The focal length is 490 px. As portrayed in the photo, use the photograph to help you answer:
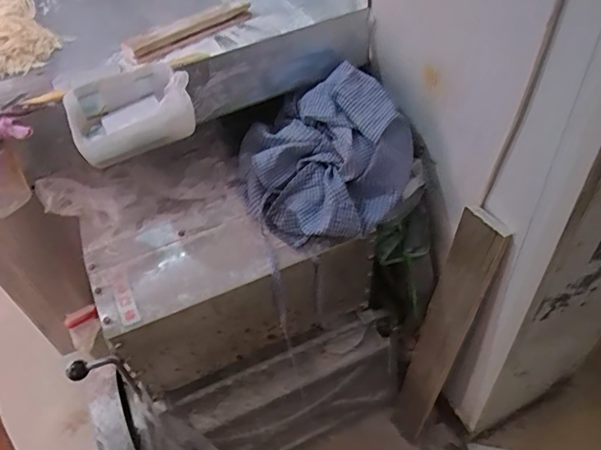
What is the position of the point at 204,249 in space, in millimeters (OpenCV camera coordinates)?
(-149, 37, 754)

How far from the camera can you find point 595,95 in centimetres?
52.6

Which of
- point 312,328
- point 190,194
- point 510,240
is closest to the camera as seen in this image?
point 510,240

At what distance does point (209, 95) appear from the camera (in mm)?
752

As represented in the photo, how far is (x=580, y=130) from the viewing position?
61.5cm

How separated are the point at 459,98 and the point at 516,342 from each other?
430 mm

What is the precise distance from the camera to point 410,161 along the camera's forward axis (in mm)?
795

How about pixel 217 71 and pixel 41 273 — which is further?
pixel 41 273

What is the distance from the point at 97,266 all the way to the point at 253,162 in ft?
0.961

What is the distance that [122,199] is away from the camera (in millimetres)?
772

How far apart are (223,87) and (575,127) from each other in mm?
510

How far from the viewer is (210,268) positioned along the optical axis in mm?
734

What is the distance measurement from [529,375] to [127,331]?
0.755 metres

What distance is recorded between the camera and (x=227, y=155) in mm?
882

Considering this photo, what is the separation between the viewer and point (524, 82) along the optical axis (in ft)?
1.524

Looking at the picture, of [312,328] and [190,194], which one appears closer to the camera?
[190,194]

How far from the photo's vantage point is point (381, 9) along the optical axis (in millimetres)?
683

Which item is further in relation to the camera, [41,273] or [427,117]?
[41,273]

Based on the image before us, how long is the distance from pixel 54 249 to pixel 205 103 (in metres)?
0.632

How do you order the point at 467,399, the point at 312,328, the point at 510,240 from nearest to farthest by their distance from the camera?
the point at 510,240 < the point at 312,328 < the point at 467,399

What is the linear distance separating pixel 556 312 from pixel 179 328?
1.976 ft

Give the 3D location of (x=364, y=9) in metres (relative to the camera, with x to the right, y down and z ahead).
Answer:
(0.099, -0.333, 0.753)

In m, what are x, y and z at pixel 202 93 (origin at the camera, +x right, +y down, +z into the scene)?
(-0.149, -0.200, 0.741)
